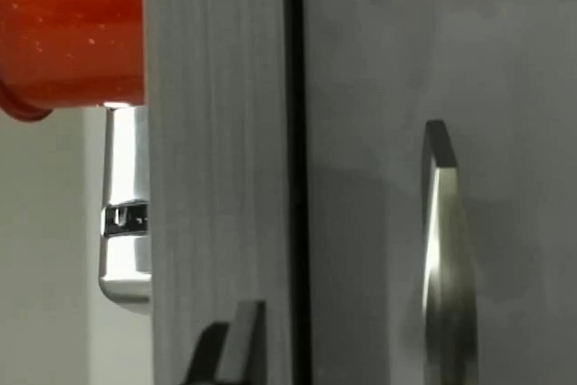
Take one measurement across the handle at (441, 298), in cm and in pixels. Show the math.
Actual size ≈ 1.4 cm
Edge pixels: (423, 299), (476, 297)
Apparent size = √((476 - 423)² + (299 - 297)²) = 53 px
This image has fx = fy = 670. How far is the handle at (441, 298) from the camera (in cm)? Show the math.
Distance = focal length × actual size / apparent size = 670 × 1.4 / 53 = 17.7 cm
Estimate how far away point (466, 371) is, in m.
0.18
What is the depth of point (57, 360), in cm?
86.5
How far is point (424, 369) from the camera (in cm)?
18.6
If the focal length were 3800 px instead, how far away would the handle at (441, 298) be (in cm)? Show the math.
Distance = focal length × actual size / apparent size = 3800 × 1.4 / 53 = 100.4 cm
